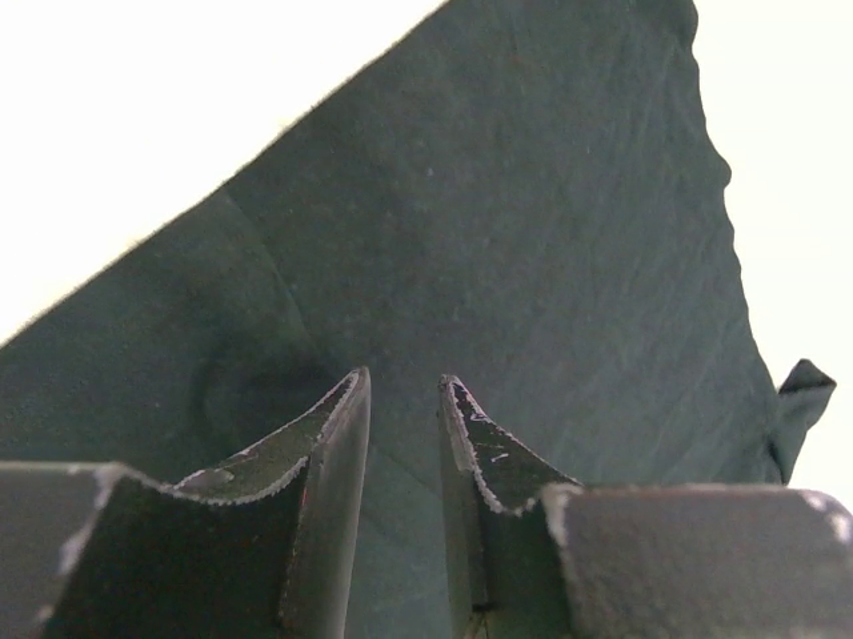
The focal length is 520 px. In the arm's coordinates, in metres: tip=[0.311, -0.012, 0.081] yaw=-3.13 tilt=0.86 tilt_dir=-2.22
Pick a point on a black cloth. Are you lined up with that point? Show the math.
Black cloth: at (496, 213)
Where the gripper would land if it went straight down: (309, 333)
Gap right in the picture ~ 0.092 m
Gap up in the picture ~ 0.044 m
Picture right, in the arm's axes = (cos(yaw), sin(yaw)) = (cos(-3.13), sin(-3.13)) = (-1.000, -0.012)
Picture up, in the arm's axes = (-sin(yaw), cos(yaw)) = (0.012, -1.000)
Move = gap right * picture right + gap up * picture up = 0.092 * (-1.000, -0.012) + 0.044 * (0.012, -1.000) = (-0.091, -0.045) m
Target = tip + move = (0.311, -0.012) + (-0.091, -0.045) = (0.220, -0.057) m
Distance to move = sqrt((-0.091)**2 + (-0.045)**2) = 0.102 m
Lined up (within 0.02 m)? 0.102 >= 0.02, so no
